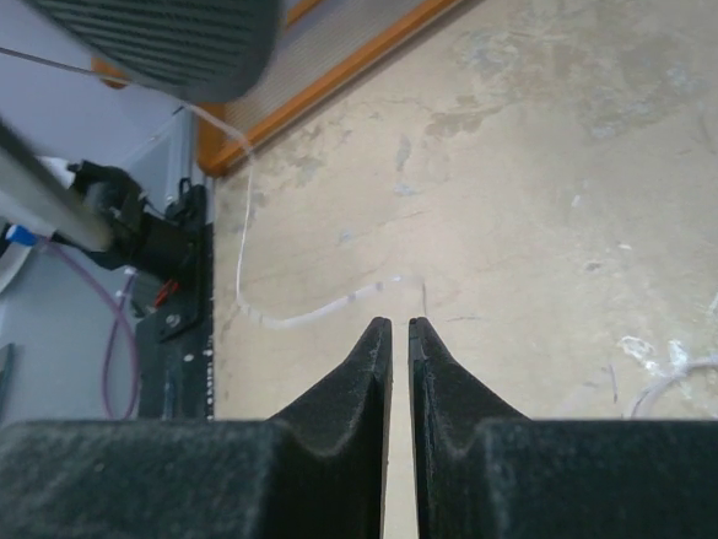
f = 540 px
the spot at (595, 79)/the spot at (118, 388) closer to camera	The spot at (595, 79)
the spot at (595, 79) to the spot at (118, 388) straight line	58 centimetres
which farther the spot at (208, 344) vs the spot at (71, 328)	The spot at (71, 328)
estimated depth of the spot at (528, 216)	38 centimetres
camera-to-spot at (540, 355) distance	34 centimetres
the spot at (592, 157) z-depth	37 centimetres
